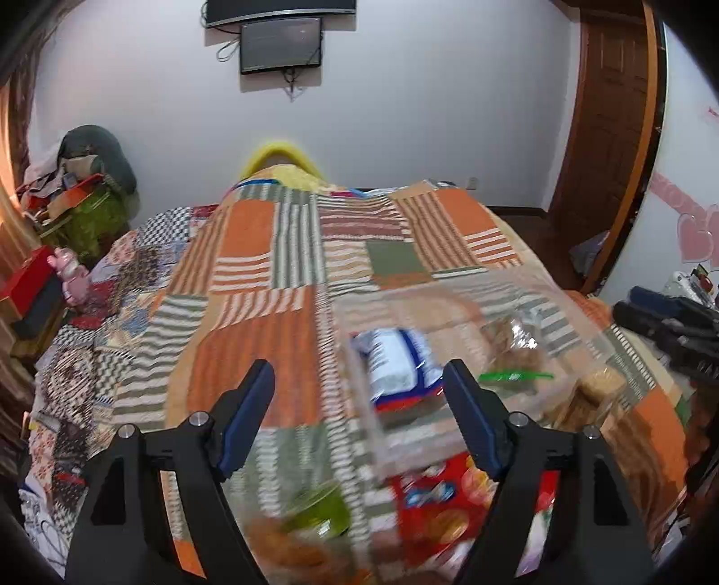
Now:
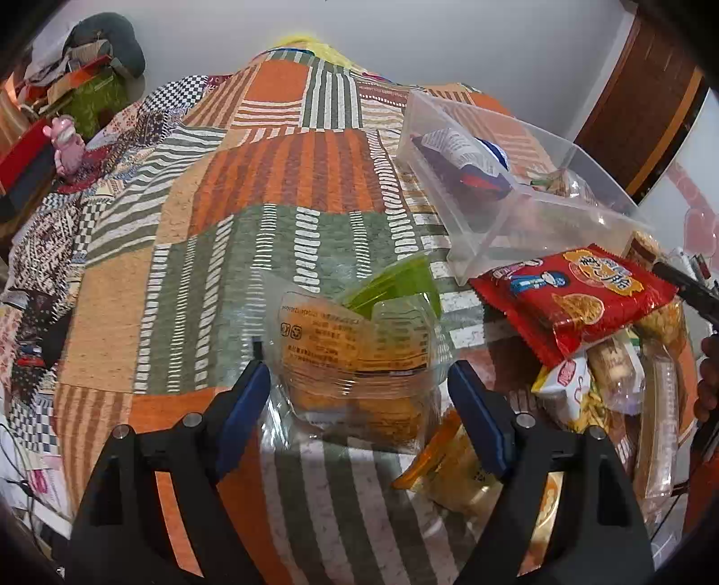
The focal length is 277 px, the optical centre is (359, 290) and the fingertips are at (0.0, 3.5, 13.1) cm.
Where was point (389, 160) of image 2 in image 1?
[335, 353]
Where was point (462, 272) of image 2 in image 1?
[382, 473]
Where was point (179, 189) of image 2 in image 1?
[173, 390]
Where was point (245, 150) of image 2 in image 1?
[222, 340]
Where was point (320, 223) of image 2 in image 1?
[276, 440]
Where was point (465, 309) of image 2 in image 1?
[381, 503]
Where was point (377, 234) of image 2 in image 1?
[316, 450]
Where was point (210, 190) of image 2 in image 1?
[197, 394]
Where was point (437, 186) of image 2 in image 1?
[365, 398]
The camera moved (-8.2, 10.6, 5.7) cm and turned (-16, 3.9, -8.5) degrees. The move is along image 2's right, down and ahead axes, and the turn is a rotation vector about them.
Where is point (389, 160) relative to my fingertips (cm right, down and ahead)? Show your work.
Match in image 1: (335, 353)
Lens distortion: too large to triangulate
Estimated depth: about 25.2 cm
Right of the camera: about 3.0 cm
Down from the camera: about -12.9 cm
Offset = (right, down, depth) - fingertips = (3.0, -12.9, 25.2) - (0.0, 3.5, 13.1) = (3.0, -16.4, 12.1) cm
Is that point where the fingertips would close? no
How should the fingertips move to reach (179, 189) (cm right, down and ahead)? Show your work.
Match in image 1: (173, 390)
Lens distortion: too large to triangulate
Estimated depth: about 20.9 cm
Right of the camera: about -17.2 cm
Down from the camera: about -9.6 cm
Offset = (right, down, depth) - fingertips = (-17.2, -9.6, 20.9) - (0.0, 3.5, 13.1) = (-17.2, -13.1, 7.8) cm
Is that point where the fingertips would close? no
